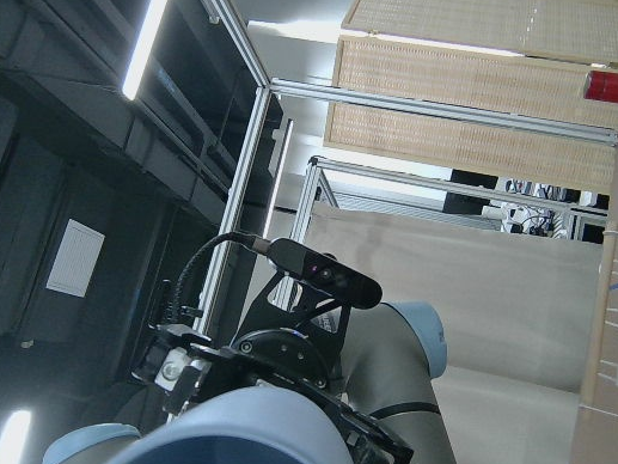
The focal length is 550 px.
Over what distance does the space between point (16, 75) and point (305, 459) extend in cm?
331.0

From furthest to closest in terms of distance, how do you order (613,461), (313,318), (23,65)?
1. (23,65)
2. (613,461)
3. (313,318)

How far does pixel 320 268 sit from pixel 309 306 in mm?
39

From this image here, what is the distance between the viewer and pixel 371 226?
1.990 m

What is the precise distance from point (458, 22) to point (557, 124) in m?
0.733

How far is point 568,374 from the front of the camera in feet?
5.862

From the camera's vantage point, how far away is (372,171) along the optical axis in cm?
212.1

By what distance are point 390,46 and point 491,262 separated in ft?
2.663

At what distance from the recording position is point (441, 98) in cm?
185.1

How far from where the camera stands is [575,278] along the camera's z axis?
182.1cm

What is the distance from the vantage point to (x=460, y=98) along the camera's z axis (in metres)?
1.837

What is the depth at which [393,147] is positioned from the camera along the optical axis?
1936 millimetres

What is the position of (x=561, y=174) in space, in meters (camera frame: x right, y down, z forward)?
(0.836, -0.192, 1.818)

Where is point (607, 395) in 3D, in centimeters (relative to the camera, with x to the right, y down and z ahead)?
(58.9, 32.2, 107.1)

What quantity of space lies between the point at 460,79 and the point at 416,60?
160mm

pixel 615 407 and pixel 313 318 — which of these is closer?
pixel 313 318

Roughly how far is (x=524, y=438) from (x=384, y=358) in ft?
4.891

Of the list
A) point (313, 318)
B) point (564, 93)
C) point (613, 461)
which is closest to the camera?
point (313, 318)

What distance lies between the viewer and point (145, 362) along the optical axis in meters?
0.289

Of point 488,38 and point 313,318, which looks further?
point 488,38

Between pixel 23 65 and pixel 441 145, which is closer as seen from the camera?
pixel 441 145

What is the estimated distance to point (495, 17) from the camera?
6.265 ft

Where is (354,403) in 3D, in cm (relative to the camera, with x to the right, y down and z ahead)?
(3.9, 14.6, 46.5)
